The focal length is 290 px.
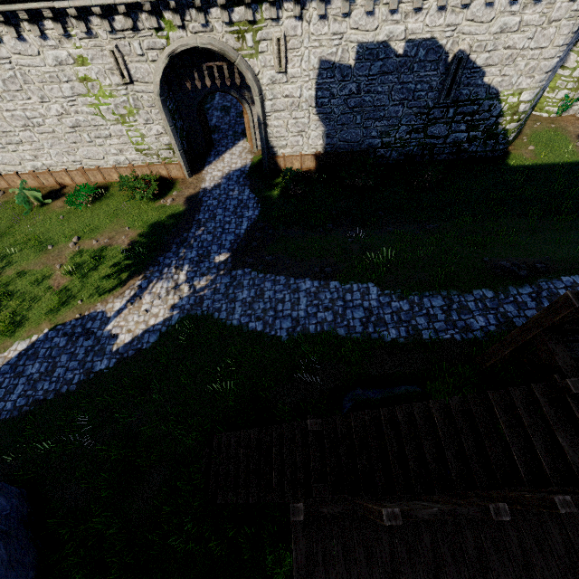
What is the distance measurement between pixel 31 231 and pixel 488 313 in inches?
872

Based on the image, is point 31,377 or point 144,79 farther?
point 144,79

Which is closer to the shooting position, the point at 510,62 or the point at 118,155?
the point at 510,62

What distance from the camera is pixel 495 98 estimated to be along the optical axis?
49.9 ft

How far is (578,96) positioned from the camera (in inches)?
751

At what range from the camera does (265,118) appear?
15.5 metres

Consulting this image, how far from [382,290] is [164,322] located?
919cm

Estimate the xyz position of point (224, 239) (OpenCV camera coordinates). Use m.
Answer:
(-3.36, -2.61, 15.04)

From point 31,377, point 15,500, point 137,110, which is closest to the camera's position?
point 15,500

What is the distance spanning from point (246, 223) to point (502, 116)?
50.3 feet

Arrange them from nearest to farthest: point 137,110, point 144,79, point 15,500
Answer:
1. point 15,500
2. point 144,79
3. point 137,110

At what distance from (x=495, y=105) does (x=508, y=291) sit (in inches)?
465

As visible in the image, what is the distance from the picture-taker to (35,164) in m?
17.2

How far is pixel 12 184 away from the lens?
1803 centimetres

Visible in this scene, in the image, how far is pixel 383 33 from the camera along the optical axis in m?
12.8

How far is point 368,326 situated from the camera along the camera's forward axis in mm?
10617

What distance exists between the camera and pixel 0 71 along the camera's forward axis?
13.4m

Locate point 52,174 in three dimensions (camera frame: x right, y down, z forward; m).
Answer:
(-14.36, -7.00, 17.58)

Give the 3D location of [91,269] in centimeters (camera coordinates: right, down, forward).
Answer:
(-978, -101, 1432)

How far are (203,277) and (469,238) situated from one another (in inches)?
477

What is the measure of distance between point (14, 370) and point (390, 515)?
48.8 feet

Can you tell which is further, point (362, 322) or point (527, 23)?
point (527, 23)

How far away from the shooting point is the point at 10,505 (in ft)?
25.5
